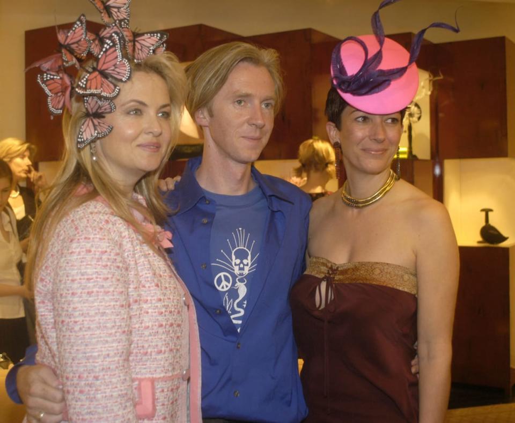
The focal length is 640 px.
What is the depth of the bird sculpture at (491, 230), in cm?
578.9
